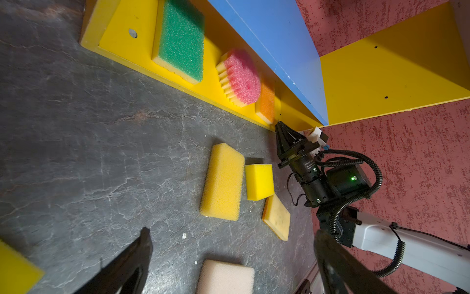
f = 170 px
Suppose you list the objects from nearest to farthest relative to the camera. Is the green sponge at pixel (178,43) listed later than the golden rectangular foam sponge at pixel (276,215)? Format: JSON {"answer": "no"}
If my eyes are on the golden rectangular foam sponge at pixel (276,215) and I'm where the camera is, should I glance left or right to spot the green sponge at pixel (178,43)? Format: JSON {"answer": "left"}
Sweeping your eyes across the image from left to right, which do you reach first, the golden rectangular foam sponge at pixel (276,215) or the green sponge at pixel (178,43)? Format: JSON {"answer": "the green sponge"}
